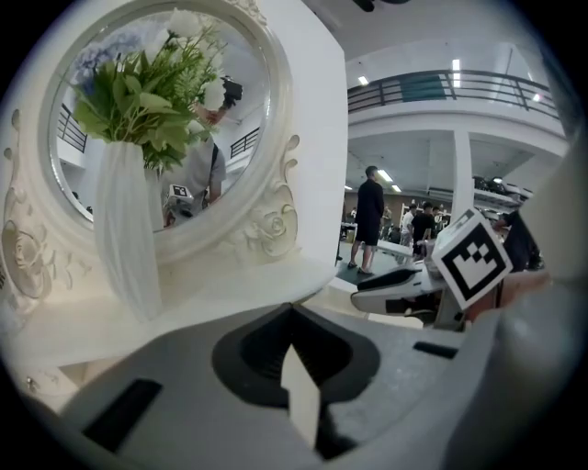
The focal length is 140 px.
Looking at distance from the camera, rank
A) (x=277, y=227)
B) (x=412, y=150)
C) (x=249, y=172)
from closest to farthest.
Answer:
(x=249, y=172), (x=277, y=227), (x=412, y=150)

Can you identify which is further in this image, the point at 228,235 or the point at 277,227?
the point at 277,227

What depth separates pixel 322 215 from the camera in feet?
1.655

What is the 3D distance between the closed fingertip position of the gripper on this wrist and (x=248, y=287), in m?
0.163

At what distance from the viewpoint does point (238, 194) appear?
240 millimetres

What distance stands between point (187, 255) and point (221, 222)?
82 millimetres

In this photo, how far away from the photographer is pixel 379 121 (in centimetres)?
192.3

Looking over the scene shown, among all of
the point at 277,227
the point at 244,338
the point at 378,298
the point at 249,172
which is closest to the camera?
the point at 244,338

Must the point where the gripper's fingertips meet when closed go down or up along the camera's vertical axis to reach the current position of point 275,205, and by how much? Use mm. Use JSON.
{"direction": "up", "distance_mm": 123}

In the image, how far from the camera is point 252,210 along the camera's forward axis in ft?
0.912

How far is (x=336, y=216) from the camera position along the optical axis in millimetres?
596

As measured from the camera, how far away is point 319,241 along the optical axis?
1.705ft

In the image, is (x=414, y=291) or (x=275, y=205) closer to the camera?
(x=414, y=291)

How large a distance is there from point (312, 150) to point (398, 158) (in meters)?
3.973

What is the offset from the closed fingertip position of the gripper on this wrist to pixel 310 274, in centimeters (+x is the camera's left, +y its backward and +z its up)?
(-2.9, -19.6, -3.7)

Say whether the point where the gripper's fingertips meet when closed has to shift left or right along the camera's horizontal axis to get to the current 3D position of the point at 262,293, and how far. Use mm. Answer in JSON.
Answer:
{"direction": "left", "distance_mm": 62}

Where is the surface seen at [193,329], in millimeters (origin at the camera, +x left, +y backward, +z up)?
(53, -56, -50)

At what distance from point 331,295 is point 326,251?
276 mm

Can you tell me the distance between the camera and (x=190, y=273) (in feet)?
0.706

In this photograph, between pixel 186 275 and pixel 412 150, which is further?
pixel 412 150

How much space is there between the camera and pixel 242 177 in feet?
0.831

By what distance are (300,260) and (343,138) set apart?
1.925ft

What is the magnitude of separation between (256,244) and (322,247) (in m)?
0.311

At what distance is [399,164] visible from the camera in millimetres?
3144

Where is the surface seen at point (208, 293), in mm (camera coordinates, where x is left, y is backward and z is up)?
(145, -203, -99)

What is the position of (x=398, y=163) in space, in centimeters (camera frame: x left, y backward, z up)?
(-295.9, -313.3, 202.5)

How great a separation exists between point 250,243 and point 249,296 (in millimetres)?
115
